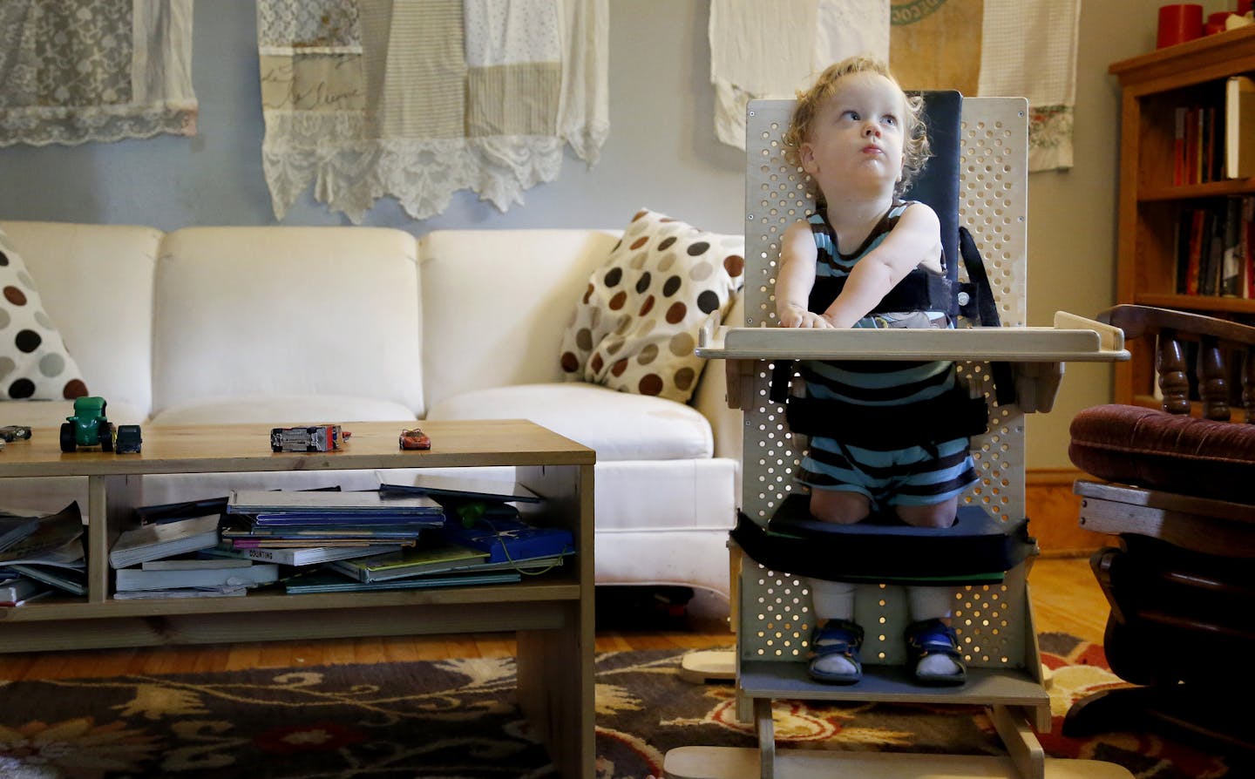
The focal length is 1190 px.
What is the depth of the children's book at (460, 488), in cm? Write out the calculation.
Endpoints: (380, 482), (537, 494)
Actual span ≈ 23.7 cm
Span in the image = sqrt((537 - 380)^2 + (494 - 482)^2) = 157 px
Depth = focal length * actual span / span in the image = 1190 * 23.7 / 157 = 179.6 cm
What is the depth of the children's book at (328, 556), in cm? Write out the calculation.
Endpoints: (239, 554), (401, 549)
Actual span ≈ 19.9 cm
Span in the image = sqrt((401 - 239)^2 + (554 - 549)^2) = 162 px
Depth = focal length * actual span / span in the image = 1190 * 19.9 / 162 = 146.2 cm
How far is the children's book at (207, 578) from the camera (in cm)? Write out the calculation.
Endpoints: (114, 581), (279, 575)
Actual span ≈ 19.9 cm
Span in the image = sqrt((279 - 114)^2 + (581 - 575)^2) = 165 px
Depth = focal length * actual span / span in the image = 1190 * 19.9 / 165 = 143.5 cm
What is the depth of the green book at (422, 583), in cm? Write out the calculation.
Endpoints: (282, 583), (523, 577)
Actual span ≈ 29.7 cm
Span in the image = sqrt((523 - 282)^2 + (583 - 577)^2) = 241 px
Depth = focal length * actual span / span in the image = 1190 * 29.7 / 241 = 146.7 cm
